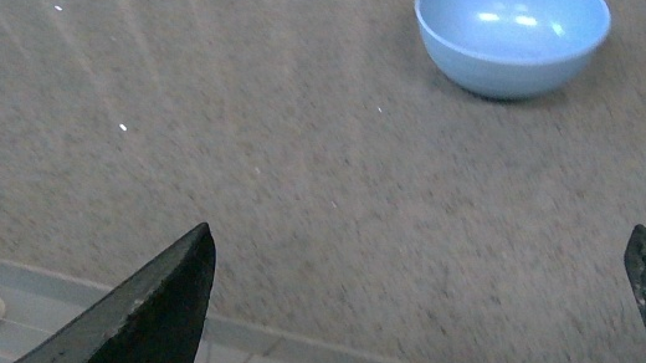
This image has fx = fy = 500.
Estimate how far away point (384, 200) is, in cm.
30.7
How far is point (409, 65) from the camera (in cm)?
40.5
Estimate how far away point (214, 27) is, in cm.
46.3
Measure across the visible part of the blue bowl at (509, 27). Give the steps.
Physical size ≈ 12.4 cm
Opposite edges: (420, 29), (608, 29)
Size in the image = 608 - 420 = 188 px
